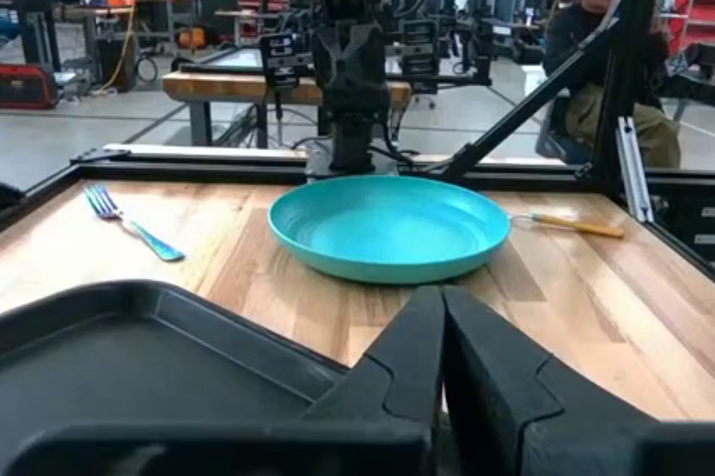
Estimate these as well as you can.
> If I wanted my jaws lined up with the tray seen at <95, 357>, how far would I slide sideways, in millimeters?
Around 222 millimeters to the left.
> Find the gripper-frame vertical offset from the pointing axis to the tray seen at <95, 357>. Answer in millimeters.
It's 166 millimeters down.
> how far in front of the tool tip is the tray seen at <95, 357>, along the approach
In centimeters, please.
Roughly 22.6 centimeters ahead of the tips.
